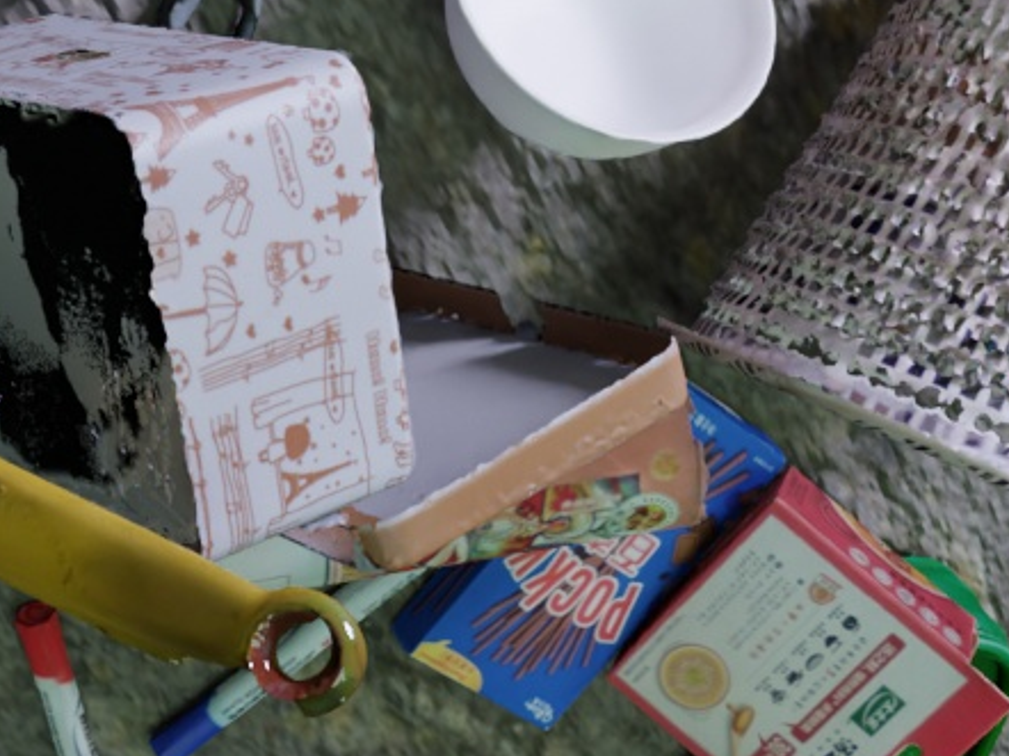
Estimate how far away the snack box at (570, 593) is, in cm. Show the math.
Endpoints: (715, 398), (461, 685)
Real size ≈ 15.8 cm
Apparent size = √((715 - 461)² + (685 - 398)²) = 383 px
Focal length ≈ 2090 px
Depth = focal length · real size / apparent size = 2090 · 15.8 / 383 = 86.2 cm
